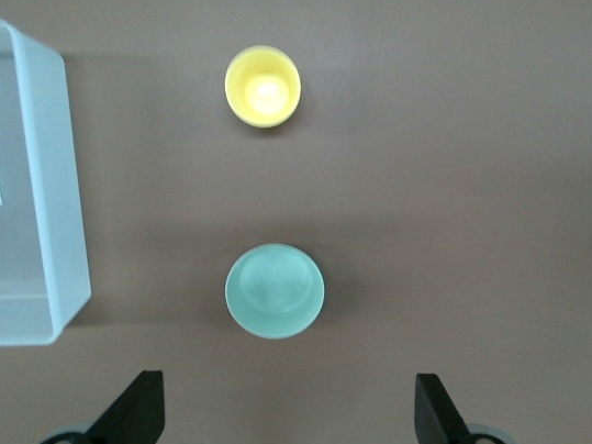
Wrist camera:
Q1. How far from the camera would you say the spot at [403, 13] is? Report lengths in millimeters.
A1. around 495 mm

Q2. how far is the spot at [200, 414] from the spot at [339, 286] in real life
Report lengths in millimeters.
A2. around 270 mm

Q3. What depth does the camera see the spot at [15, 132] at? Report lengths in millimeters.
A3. around 517 mm

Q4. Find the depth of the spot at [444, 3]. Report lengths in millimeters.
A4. around 493 mm

